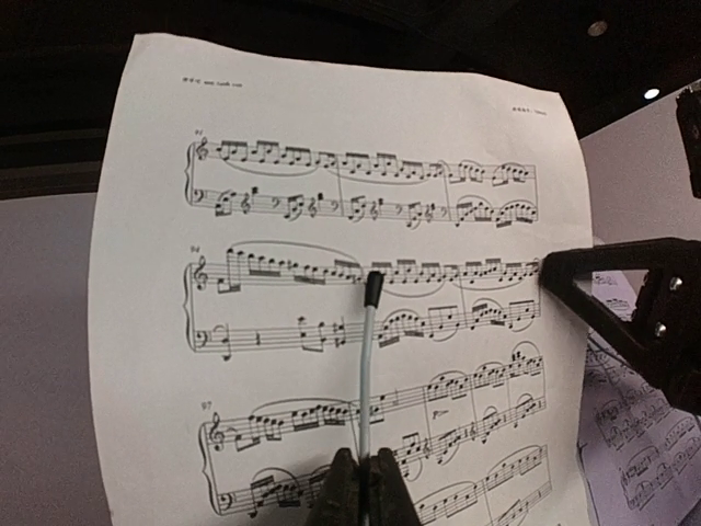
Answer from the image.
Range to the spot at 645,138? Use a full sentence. Measured from the camera, the spot at 645,138 is 51.1 centimetres away.
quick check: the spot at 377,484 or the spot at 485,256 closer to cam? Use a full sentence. Of the spot at 377,484 and the spot at 485,256, the camera is closer to the spot at 377,484.
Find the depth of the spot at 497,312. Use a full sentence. The range from the camera to the spot at 497,312 is 15.0 centimetres.
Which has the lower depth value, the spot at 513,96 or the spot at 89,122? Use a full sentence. Of the spot at 513,96 and the spot at 89,122, the shallower in depth is the spot at 513,96.
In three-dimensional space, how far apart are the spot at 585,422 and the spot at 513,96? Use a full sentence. Measured in 3D, the distance from the spot at 585,422 to the spot at 513,96 is 19.7 centimetres.
